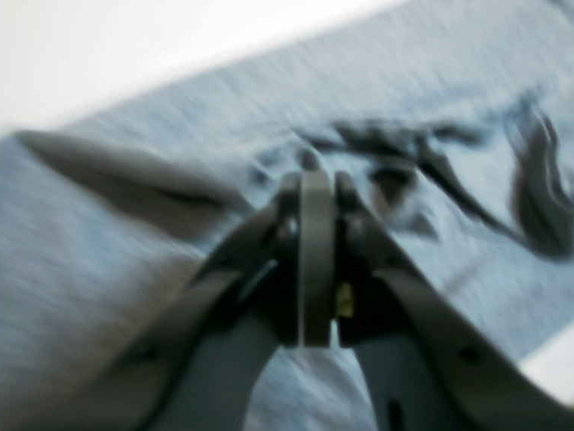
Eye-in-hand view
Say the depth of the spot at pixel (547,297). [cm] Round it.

roughly 21 centimetres

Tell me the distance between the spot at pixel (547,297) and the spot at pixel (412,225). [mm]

roughly 85 millimetres

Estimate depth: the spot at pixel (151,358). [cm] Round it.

roughly 6 centimetres

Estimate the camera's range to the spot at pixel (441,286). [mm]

roughly 203 millimetres

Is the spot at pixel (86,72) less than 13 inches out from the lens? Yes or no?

yes

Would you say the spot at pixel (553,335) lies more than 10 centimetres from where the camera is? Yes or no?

yes

